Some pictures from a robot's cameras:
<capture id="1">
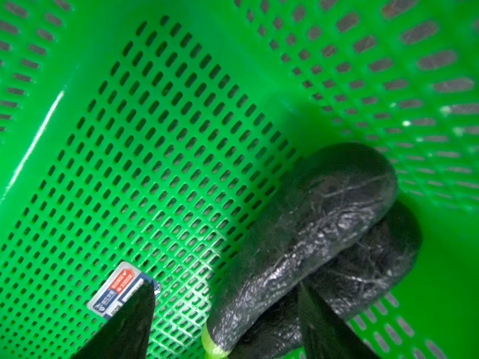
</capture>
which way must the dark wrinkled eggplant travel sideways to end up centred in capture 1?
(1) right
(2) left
2
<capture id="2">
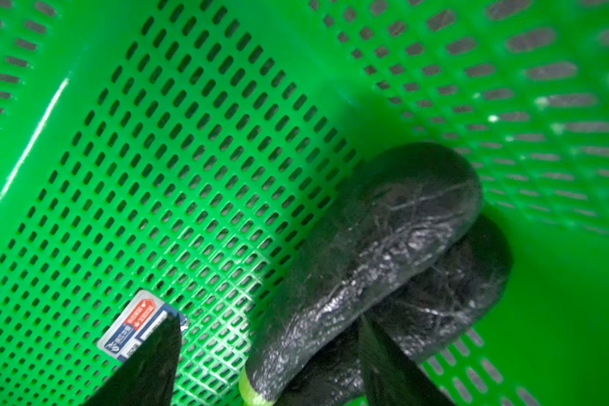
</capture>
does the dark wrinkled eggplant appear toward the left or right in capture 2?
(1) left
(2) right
2
